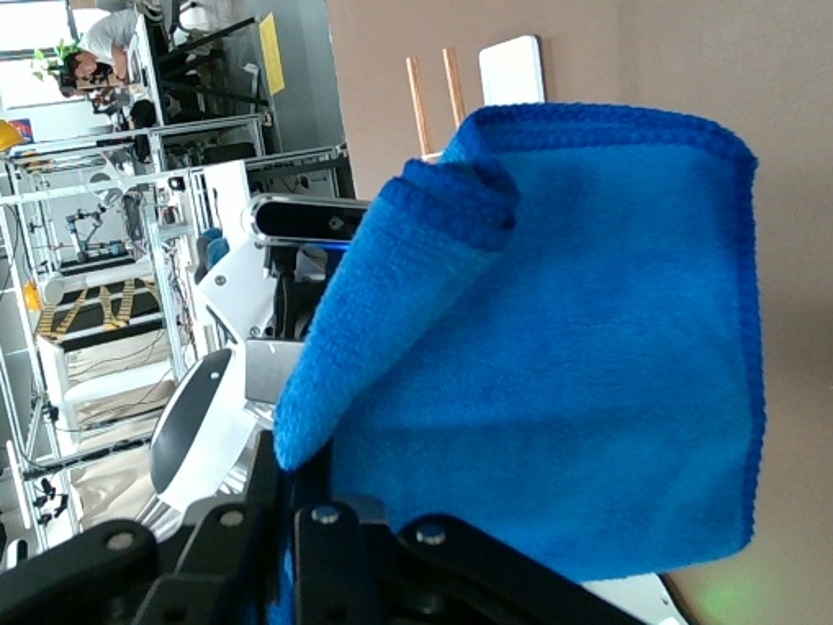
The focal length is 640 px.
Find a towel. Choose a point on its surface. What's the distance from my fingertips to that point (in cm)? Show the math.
Where the fingertips would meet: at (294, 465), depth ≈ 16.4 cm
Towel: at (578, 349), depth ≈ 14.5 cm
Forward = object depth - fingertip depth = 14.5 - 16.4 = -1.9 cm
Right of the fingertips ≈ 6.6 cm
Down from the fingertips ≈ -3.4 cm
Straight-line distance = √(forward² + right² + down²) = √((-1.9)² + 6.6² + (-3.4)²) = 7.7 cm
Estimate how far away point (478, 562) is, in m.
0.101
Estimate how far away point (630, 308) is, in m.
0.145
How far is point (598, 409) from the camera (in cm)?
14.6
